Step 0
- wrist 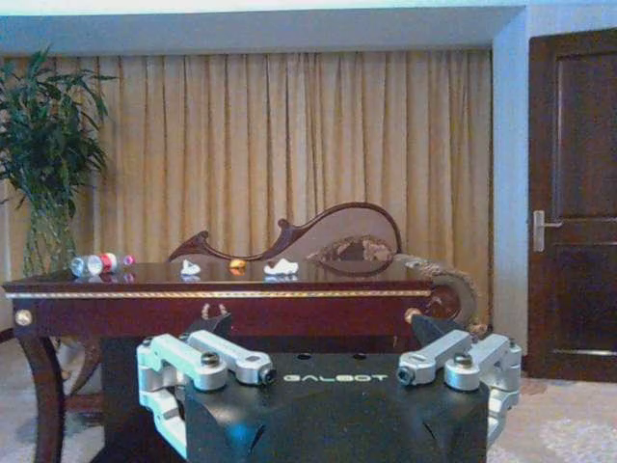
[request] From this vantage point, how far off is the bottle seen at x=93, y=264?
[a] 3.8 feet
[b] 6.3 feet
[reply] a
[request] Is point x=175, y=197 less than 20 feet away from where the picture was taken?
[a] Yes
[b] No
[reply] a
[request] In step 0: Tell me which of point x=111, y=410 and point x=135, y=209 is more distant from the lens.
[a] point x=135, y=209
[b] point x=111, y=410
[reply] a
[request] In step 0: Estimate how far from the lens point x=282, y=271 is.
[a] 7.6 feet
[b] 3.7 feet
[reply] b
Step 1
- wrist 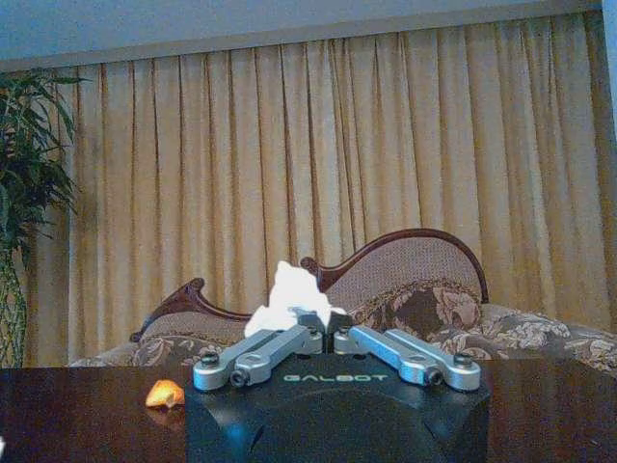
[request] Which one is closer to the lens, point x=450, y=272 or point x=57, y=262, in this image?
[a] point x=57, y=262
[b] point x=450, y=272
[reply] b
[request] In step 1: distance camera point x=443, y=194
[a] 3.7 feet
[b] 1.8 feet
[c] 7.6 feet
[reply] c
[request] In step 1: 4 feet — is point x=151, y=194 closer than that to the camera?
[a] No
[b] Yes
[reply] a
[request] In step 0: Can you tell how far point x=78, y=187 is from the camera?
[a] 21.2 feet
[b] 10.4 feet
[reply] b
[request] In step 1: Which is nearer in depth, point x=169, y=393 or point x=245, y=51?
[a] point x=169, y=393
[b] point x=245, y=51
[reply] a
